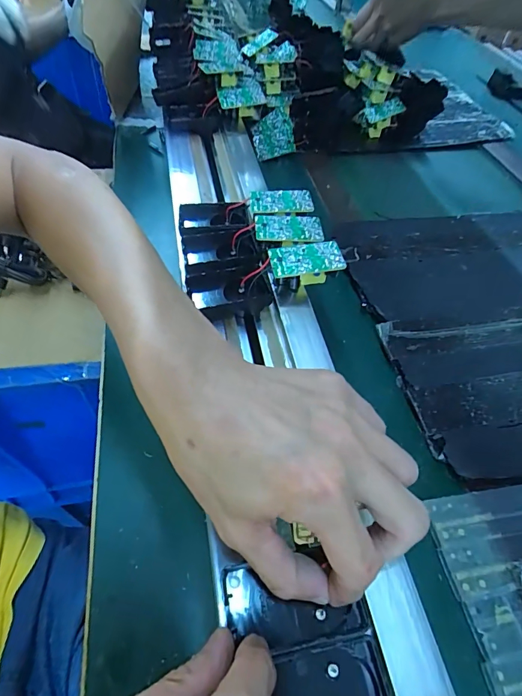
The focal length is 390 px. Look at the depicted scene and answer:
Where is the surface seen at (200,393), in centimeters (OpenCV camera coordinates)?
(-2.9, 2.2, 18.6)

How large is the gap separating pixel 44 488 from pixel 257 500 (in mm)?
576

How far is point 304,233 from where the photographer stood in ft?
1.209

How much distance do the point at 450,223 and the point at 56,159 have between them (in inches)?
18.91

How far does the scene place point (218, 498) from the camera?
179 mm

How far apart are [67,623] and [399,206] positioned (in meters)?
0.609

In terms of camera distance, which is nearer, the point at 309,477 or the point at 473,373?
the point at 309,477

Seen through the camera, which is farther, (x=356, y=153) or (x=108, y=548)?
(x=356, y=153)

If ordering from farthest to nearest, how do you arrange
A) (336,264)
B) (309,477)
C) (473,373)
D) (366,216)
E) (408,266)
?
(366,216)
(408,266)
(473,373)
(336,264)
(309,477)

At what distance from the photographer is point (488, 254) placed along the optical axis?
0.496 metres

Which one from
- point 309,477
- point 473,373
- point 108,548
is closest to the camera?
point 309,477

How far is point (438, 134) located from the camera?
0.713 meters

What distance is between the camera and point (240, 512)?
175 millimetres

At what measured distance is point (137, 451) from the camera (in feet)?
1.074

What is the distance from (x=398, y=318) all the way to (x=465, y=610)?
0.260 m

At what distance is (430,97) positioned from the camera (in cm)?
66.9

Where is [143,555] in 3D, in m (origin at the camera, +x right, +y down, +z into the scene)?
(-0.085, 0.150, 0.282)

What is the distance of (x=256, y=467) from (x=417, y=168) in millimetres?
670

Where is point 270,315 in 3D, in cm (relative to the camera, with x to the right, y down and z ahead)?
(0.9, -2.9, 35.1)

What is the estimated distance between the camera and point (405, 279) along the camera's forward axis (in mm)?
456

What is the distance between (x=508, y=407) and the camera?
358mm

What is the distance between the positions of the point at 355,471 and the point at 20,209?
279mm

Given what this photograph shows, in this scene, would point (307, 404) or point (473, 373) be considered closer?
point (307, 404)
